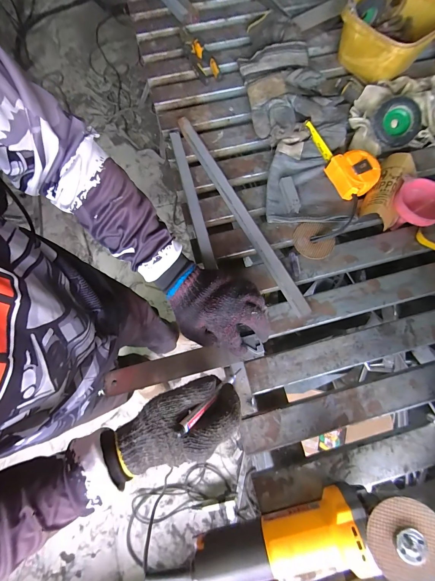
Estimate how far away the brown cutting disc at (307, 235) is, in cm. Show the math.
Edges: (292, 240), (335, 240)
Real size ≈ 7.6 cm
Size in pixels = 335 − 292 = 43 px
Focal length ≈ 270 px
Distance from the camera = focal length × real size / size in pixels = 270 × 7.6 / 43 = 47.7 cm
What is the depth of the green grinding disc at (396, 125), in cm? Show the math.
Edges: (371, 121), (421, 121)
Real size ≈ 9.9 cm
Size in pixels = 421 − 371 = 50 px
Distance from the camera = focal length × real size / size in pixels = 270 × 9.9 / 50 = 53.5 cm
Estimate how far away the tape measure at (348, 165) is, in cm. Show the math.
Edges: (310, 120), (360, 197)
Real size ≈ 17.1 cm
Size in pixels = √((360 − 310)² + (197 − 120)²) = 92 px
Distance from the camera = focal length × real size / size in pixels = 270 × 17.1 / 92 = 50.2 cm
